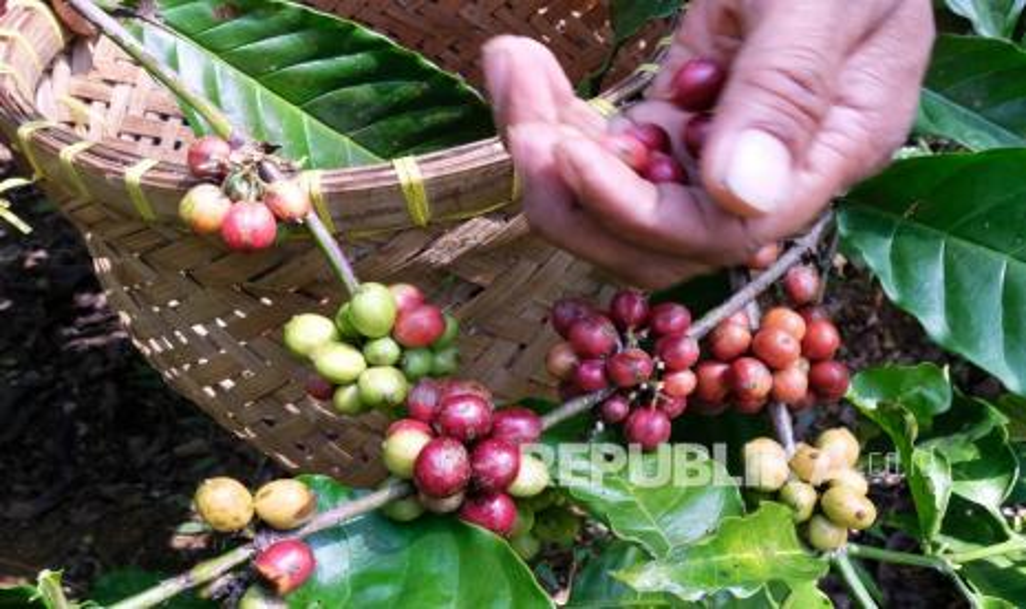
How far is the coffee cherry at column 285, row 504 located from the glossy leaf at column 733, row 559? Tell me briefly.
Roughly 4.0 inches in a straight line.

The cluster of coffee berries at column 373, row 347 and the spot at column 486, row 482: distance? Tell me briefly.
About 2.0 inches, straight-line.

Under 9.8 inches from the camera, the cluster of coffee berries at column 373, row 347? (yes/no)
no

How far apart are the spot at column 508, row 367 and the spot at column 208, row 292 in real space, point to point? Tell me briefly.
Roughly 3.7 inches.

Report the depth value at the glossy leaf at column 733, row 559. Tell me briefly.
Depth: 15.8 inches.

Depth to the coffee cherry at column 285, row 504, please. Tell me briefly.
Close to 15.7 inches.

